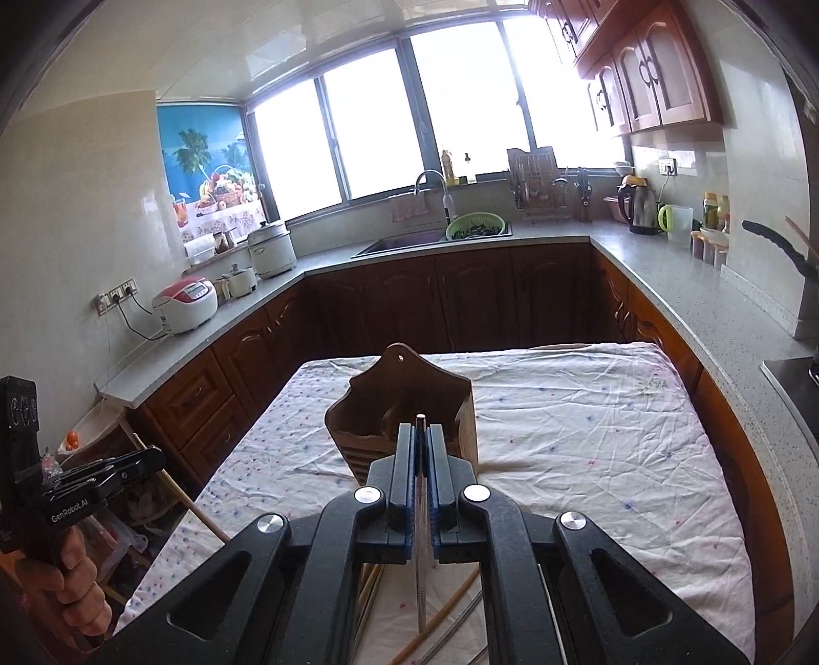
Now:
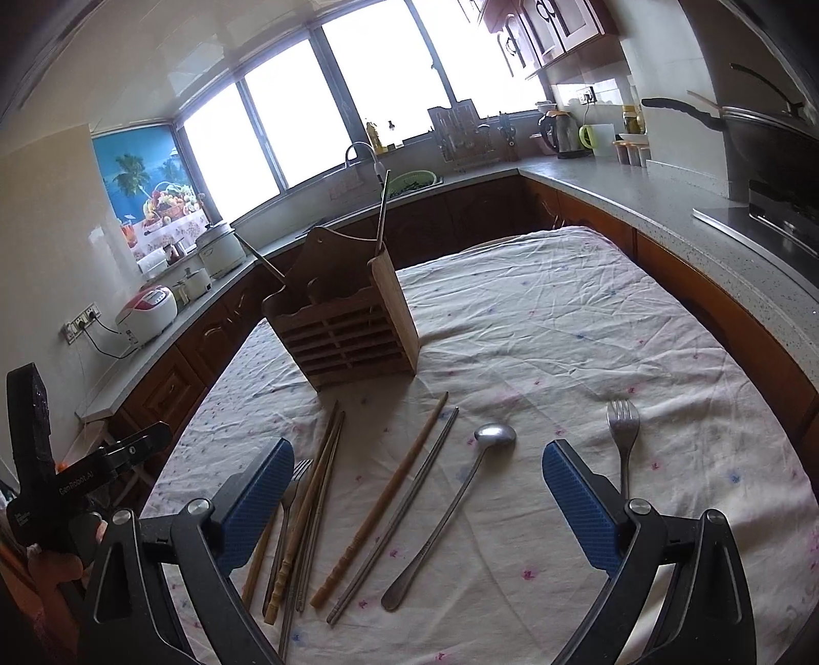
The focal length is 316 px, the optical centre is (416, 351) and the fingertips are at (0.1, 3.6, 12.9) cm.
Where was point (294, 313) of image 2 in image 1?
[361, 436]
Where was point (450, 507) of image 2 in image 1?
[482, 652]
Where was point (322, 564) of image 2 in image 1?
out of view
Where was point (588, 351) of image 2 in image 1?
[630, 525]
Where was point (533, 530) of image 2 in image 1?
out of view
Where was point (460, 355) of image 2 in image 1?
[516, 500]
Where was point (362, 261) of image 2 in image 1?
[443, 400]
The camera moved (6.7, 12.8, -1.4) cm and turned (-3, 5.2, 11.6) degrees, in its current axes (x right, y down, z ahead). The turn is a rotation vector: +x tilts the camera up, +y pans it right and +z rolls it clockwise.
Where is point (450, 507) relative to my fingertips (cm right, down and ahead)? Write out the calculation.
In image 1: (482, 652)
Lens distortion: too large to triangulate
Depth ≈ 21.4 cm
Right of the camera ≈ 2.6 cm
Down from the camera ≈ 11.7 cm
Offset = (right, down, depth) - fingertips = (2.6, 11.7, 21.4) - (0.1, 3.6, 12.9) = (2.5, 8.1, 8.5) cm
If I closed now, would that point be between the fingertips? no
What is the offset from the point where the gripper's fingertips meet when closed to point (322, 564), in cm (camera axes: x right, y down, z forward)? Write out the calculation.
In image 1: out of view, so can't triangulate
Depth ≈ 20.2 cm
Right of the camera ≈ -7.5 cm
Down from the camera ≈ 17.0 cm
Offset = (right, down, depth) - fingertips = (-7.5, 17.0, 20.2) - (0.1, 3.6, 12.9) = (-7.6, 13.4, 7.3) cm
If I closed now, would that point be between the fingertips? no
